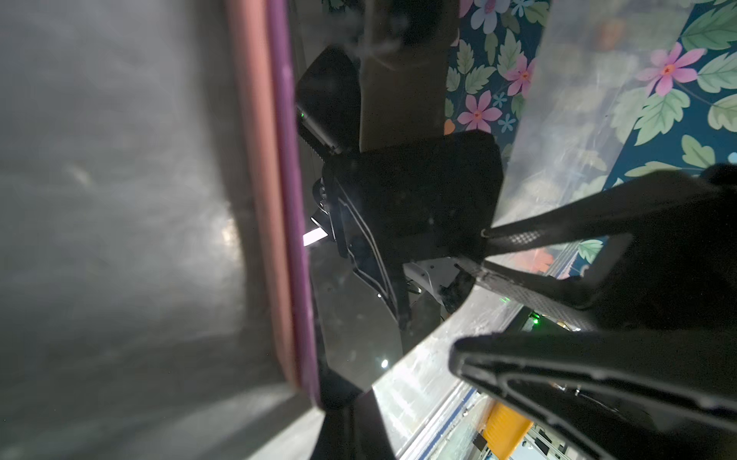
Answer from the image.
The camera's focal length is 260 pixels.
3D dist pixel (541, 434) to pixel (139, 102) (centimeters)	10.4
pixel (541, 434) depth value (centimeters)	6.3
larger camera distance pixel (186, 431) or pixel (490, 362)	pixel (490, 362)
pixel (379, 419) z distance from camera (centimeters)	6.8
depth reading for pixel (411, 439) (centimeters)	21.2
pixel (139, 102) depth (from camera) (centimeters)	3.6
